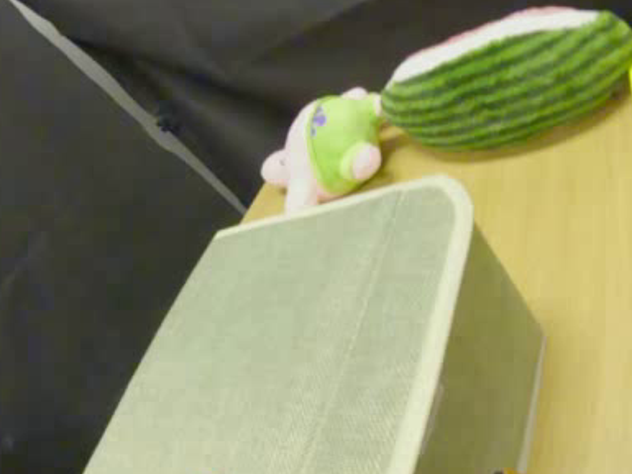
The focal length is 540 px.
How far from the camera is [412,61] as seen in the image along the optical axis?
1.924ft

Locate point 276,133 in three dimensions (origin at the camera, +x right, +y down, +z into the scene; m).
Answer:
(-0.085, -0.253, 1.127)

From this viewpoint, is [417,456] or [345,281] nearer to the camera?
[417,456]

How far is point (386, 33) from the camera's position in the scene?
0.819m

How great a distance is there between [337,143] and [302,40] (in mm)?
358

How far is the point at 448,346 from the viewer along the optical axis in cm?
21.0

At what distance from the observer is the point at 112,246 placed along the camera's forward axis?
1.148 metres

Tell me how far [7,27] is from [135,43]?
1.132ft

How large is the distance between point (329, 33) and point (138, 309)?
779 mm

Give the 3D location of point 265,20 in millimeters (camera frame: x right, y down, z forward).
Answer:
(-97, -449, 898)

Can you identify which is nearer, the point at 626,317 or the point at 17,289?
the point at 626,317

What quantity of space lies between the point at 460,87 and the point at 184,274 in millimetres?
905

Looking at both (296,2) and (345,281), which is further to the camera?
(296,2)

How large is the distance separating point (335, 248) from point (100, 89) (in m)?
1.094

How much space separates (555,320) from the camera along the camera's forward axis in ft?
1.215

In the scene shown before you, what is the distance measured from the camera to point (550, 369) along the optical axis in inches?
13.41

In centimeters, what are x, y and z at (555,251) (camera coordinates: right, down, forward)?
(20.0, 1.1, 42.1)

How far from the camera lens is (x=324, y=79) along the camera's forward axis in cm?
95.2

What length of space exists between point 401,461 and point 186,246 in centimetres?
113.3

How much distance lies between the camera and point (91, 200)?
3.709 ft

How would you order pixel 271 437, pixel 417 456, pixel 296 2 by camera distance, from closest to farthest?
1. pixel 417 456
2. pixel 271 437
3. pixel 296 2

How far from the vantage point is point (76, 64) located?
112.5 cm

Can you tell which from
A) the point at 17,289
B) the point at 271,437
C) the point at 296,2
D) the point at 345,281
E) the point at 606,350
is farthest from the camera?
the point at 17,289
